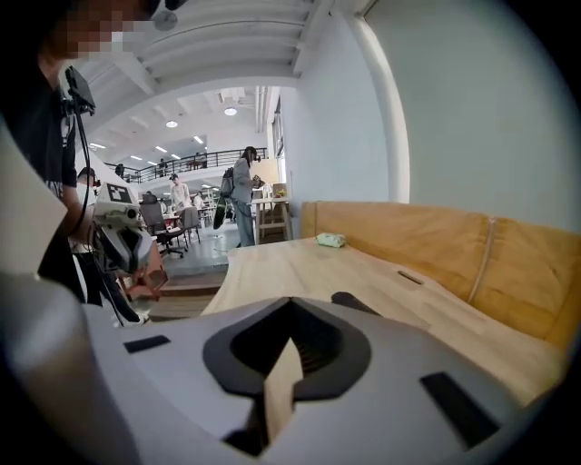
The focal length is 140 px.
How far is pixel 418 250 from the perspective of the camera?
1.357 ft

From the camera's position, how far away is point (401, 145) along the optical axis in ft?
1.702

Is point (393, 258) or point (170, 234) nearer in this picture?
point (393, 258)

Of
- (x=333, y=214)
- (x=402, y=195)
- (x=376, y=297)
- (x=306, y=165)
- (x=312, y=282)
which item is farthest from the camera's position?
(x=306, y=165)

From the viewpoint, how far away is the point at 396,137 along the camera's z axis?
506mm

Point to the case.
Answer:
(357, 302)

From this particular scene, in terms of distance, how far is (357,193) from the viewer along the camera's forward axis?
2.595ft

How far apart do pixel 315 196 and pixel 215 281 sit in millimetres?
1487

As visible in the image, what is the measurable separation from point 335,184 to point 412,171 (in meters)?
0.557

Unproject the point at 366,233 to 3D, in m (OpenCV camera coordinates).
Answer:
(0.406, 0.018, 0.685)

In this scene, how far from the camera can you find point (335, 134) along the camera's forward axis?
35.30 inches

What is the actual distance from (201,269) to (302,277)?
67.73 inches

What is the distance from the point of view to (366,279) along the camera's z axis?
454mm

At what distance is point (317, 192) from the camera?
1357mm

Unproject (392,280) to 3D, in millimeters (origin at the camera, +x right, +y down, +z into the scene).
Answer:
(372, 183, 417)

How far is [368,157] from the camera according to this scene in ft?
2.118

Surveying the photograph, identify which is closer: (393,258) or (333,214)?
(393,258)

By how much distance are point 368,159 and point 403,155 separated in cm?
19.1
